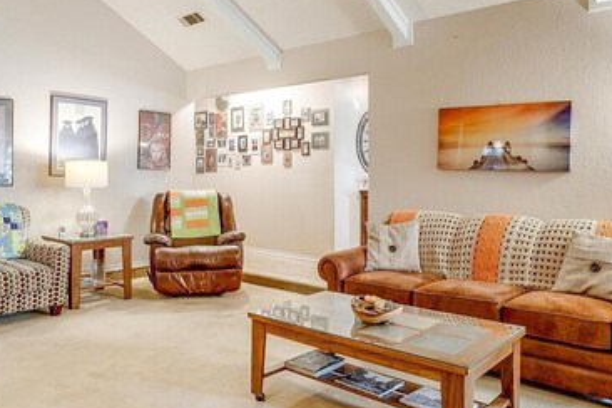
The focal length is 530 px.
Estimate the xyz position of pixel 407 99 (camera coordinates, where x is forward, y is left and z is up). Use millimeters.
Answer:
(4804, -907, 953)

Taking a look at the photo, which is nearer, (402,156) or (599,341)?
(599,341)

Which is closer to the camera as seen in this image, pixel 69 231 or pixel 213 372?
pixel 213 372

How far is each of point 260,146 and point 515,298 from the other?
397cm

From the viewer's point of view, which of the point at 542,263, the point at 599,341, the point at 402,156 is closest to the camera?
the point at 599,341

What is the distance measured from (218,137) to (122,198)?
1520 millimetres

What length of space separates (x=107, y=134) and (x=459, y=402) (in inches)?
193

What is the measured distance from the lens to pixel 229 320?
4.41 metres

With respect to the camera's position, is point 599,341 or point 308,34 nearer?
point 599,341

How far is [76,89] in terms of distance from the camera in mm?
5500

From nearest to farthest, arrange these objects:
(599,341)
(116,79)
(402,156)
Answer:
(599,341)
(402,156)
(116,79)

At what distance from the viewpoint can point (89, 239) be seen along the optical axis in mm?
4875

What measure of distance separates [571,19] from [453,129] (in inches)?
45.6

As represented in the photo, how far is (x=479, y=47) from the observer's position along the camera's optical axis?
436 cm

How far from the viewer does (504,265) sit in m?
3.93

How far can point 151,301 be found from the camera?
16.4 ft

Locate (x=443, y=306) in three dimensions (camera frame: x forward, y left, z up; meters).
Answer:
(3.59, -0.90, -0.67)

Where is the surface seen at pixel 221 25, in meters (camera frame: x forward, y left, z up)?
(5.61, 0.93, 1.95)

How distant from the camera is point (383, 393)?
8.57 ft

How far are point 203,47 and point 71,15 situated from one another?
58.2 inches

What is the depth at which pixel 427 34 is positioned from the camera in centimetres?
464

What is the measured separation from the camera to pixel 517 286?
375cm

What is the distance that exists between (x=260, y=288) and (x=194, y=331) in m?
1.69
